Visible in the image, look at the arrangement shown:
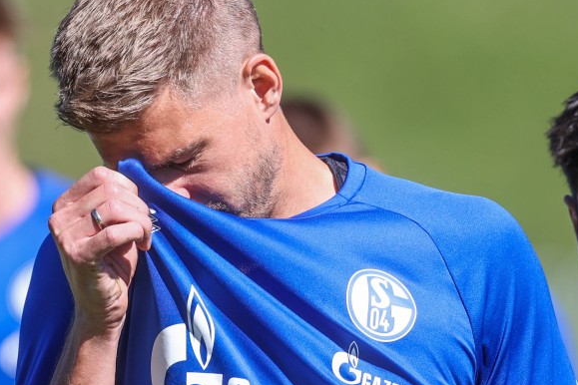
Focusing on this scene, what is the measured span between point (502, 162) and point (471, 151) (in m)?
0.82

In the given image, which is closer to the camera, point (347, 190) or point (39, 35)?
point (347, 190)

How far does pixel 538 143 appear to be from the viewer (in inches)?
2478

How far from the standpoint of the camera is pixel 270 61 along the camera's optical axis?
6735 millimetres

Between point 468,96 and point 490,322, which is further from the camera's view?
point 468,96

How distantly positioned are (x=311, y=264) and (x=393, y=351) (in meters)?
0.24

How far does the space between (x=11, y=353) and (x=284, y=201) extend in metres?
4.68

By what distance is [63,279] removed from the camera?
6843mm

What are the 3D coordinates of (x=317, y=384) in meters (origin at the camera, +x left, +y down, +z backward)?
(-0.05, 0.36, -6.62)

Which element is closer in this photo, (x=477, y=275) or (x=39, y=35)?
(x=477, y=275)

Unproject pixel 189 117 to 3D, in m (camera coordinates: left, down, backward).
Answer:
(0.18, -0.14, -6.49)

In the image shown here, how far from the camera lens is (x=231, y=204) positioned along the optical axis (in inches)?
264

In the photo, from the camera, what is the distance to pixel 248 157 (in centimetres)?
666

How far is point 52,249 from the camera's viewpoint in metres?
6.90

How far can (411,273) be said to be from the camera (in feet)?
22.2

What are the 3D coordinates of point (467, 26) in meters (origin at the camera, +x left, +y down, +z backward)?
(-3.48, -3.24, -68.34)

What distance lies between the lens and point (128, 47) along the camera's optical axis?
6.44m

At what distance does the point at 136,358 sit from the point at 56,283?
25 cm

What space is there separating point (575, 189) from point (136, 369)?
960 millimetres

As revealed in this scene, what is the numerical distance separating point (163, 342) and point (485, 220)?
28.3 inches

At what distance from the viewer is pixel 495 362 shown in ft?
22.4
